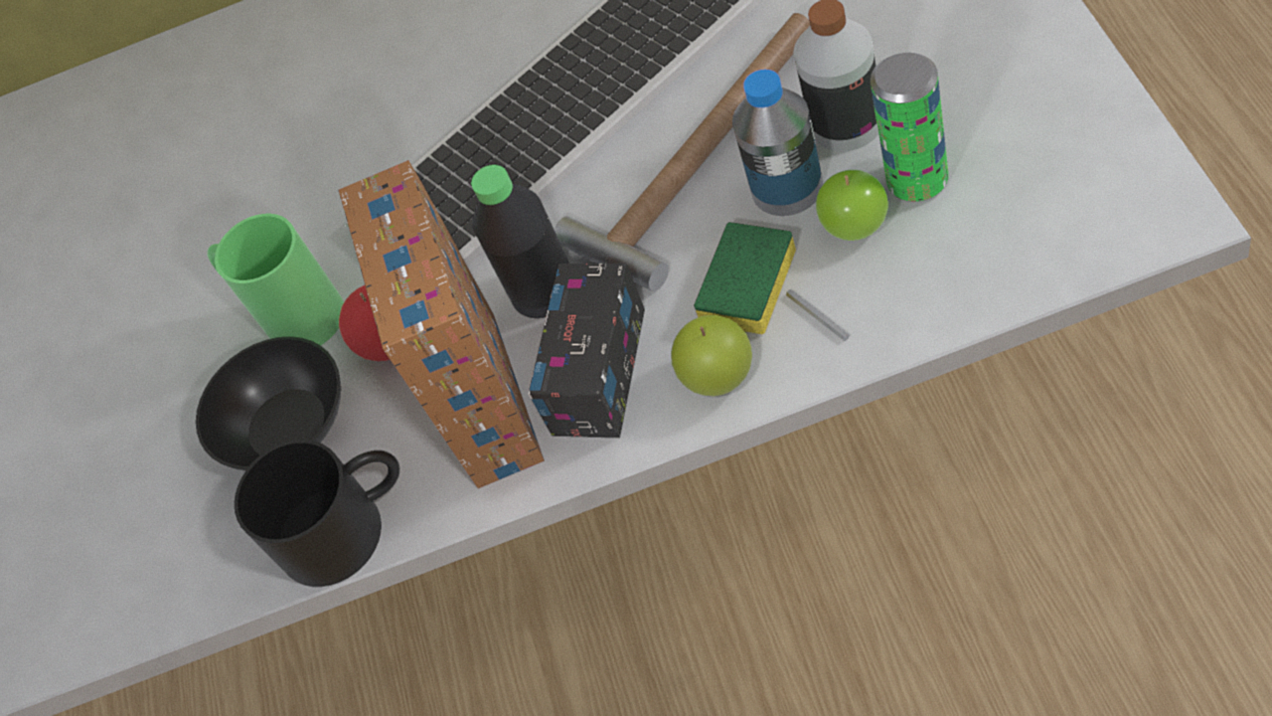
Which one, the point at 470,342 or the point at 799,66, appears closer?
the point at 470,342

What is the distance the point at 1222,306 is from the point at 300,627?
133.1 centimetres

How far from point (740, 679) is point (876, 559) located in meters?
0.235

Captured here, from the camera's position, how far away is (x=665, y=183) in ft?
4.427

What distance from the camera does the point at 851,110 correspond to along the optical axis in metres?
1.310

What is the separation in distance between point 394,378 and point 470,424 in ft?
0.588

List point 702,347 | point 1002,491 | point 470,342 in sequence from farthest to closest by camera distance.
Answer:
point 1002,491
point 702,347
point 470,342

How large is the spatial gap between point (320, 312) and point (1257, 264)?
1338mm

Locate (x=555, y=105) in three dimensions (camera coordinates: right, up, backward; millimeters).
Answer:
(-77, 239, -1448)

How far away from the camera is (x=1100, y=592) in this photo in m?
1.875

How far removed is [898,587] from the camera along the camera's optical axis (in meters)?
1.940

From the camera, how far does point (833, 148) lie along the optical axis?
1.353m

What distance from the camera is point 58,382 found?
142.5cm

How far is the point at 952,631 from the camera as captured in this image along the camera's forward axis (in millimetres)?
1892

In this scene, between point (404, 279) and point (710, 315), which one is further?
point (710, 315)

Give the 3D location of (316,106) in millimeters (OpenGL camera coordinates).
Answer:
(-324, 254, -1546)

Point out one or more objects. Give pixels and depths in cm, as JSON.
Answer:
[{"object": "box", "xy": [587, 350], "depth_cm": 121.4}, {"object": "can", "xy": [910, 125], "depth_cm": 121.9}]

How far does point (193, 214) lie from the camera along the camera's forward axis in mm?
1504
